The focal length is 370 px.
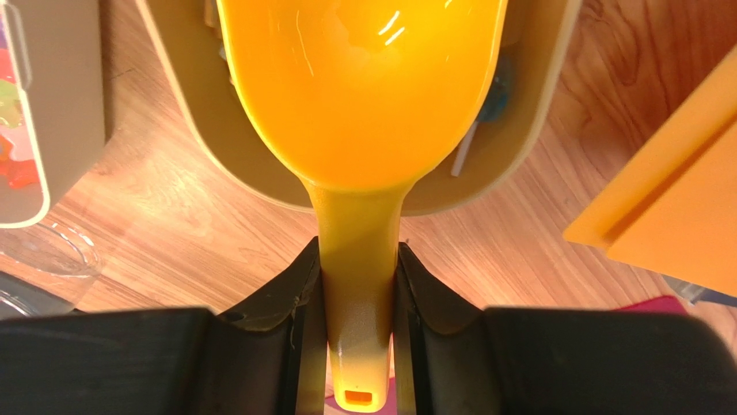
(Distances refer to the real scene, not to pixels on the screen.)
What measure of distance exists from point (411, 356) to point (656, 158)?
9.5 cm

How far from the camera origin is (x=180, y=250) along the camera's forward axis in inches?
8.92

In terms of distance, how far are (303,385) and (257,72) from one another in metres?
0.07

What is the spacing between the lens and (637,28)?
0.399ft

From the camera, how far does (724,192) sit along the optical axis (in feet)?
0.36

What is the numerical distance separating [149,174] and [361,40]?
151 millimetres

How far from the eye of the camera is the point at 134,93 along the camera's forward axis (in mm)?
155

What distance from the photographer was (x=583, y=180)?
0.542ft

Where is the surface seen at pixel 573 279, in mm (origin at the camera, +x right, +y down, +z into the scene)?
(121, 42, 213)

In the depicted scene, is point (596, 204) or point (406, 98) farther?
point (596, 204)

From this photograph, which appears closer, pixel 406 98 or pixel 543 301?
pixel 406 98

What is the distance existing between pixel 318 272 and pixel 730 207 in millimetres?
127

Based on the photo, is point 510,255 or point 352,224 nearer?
point 352,224

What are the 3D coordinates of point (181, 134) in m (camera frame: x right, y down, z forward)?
(-0.082, -0.033, 0.167)

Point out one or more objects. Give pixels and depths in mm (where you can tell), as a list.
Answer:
- tan tray (540, 121)
- yellow scoop (363, 86): 85 mm

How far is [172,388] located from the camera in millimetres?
32

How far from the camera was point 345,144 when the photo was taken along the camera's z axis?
0.09 meters

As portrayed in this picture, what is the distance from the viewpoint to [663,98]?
0.449 feet
